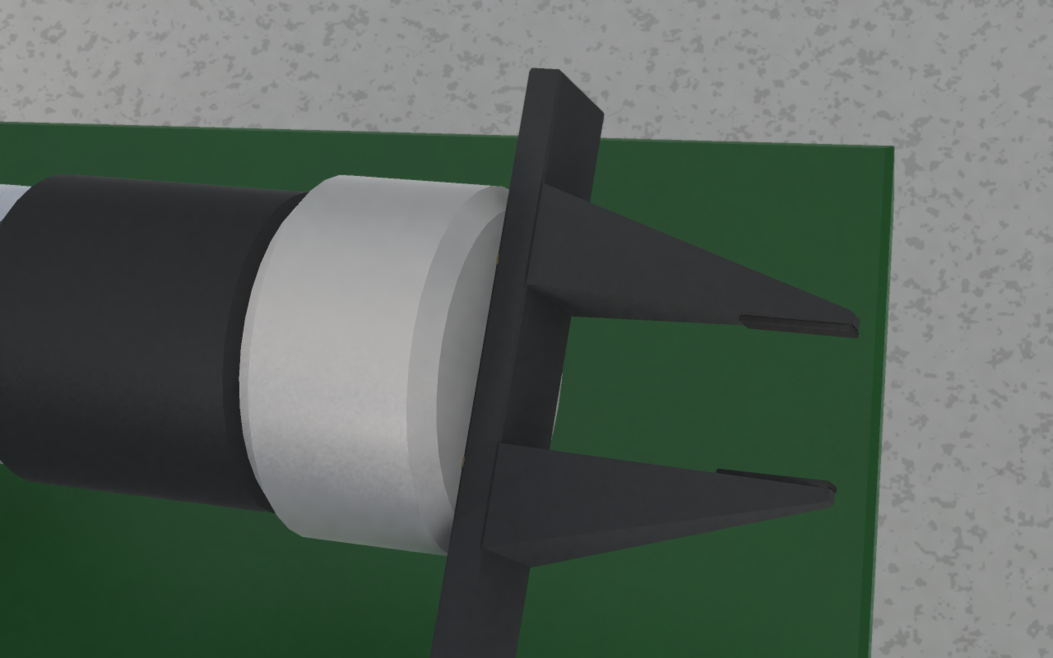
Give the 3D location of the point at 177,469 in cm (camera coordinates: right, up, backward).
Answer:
(-5.9, -2.4, -41.9)

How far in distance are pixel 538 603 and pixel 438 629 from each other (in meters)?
0.119

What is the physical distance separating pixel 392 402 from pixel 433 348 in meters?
0.011

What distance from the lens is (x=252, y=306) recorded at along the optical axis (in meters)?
0.404

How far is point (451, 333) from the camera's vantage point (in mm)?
396

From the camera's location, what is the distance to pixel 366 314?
395mm

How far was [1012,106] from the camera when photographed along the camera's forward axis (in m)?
1.569

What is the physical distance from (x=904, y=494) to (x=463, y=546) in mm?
1074

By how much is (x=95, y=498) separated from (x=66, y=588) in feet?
0.070

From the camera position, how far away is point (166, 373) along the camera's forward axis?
1.346 ft

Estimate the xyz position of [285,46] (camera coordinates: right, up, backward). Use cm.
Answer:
(-16.0, 18.8, -166.2)

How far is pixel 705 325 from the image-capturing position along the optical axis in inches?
21.43

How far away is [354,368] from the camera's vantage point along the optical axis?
394 millimetres

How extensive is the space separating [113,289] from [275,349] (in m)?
0.034

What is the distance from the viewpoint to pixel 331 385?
396 mm

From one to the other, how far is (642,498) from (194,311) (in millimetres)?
80

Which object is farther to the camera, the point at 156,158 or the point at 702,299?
the point at 156,158

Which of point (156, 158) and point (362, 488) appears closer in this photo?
point (362, 488)

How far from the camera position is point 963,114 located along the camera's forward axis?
5.152ft

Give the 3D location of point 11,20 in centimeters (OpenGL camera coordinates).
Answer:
(-35.1, 21.0, -170.2)
